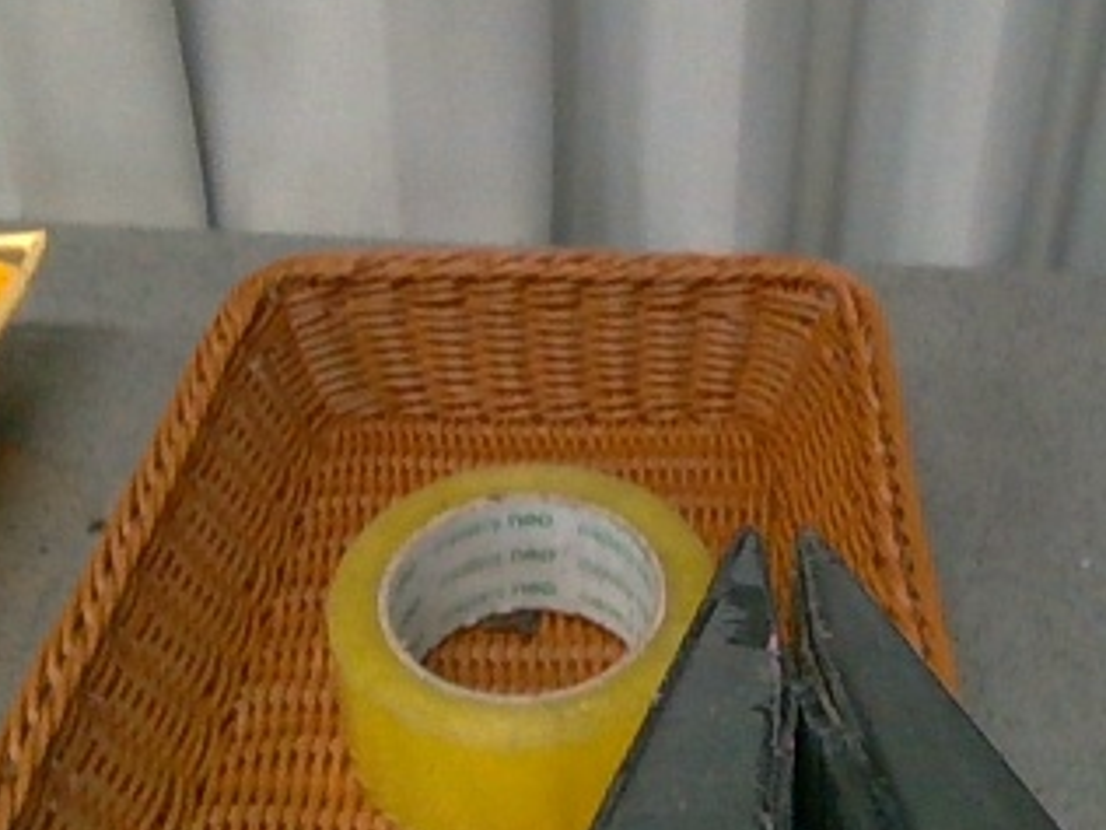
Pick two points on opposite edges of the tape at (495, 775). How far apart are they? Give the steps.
True span ≈ 11.4 cm
Edges: (400, 825), (577, 471)
Span in the image = √((577 − 400)² + (825 − 471)²) = 396 px
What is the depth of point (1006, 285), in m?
0.674
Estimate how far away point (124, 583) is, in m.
0.394
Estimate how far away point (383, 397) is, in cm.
55.2
